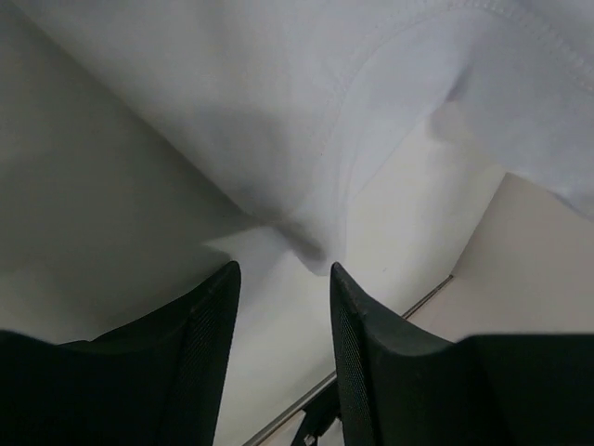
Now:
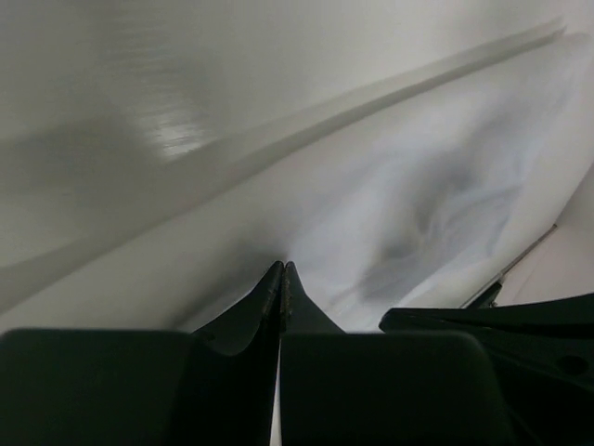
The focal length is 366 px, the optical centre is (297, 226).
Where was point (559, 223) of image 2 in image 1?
[455, 273]
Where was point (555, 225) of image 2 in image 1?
[451, 275]
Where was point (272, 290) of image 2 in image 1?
on the gripper
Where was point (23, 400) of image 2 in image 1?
on the gripper
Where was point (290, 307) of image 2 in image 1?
on the gripper
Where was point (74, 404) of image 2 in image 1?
on the gripper
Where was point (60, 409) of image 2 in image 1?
on the gripper
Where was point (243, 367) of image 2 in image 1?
on the gripper
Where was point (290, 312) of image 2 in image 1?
on the gripper
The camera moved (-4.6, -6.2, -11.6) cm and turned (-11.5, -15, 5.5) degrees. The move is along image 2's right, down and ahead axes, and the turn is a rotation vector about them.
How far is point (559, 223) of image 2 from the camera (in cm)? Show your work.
Same point in image 1: (455, 273)
Lens distortion: small
Corrected for the turn = (455, 273) rotated by (11.5, 15, -5.5) degrees = (587, 177)
Disparity in y = 177 - 223 = -46 px
Pixels from centre = 177 - 226 = -49 px
Depth = (focal length × move down - pixels from centre × move ahead) / disparity = (366 × (-6.2) - (-49) × (-11.6)) / (-46) = (-2269.2 - 568.4) / (-46) = -2837.6 / (-46) = 61.7 cm
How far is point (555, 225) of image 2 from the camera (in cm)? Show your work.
Same point in image 1: (451, 275)
Lens distortion: small
Corrected for the turn = (451, 275) rotated by (11.5, 15, -5.5) degrees = (582, 180)
Disparity in y = 180 - 225 = -45 px
Pixels from centre = 180 - 226 = -46 px
Depth = (focal length × move down - pixels from centre × move ahead) / disparity = (366 × (-6.2) - (-46) × (-11.6)) / (-45) = (-2269.2 - 533.6) / (-45) = -2802.8 / (-45) = 62.3 cm
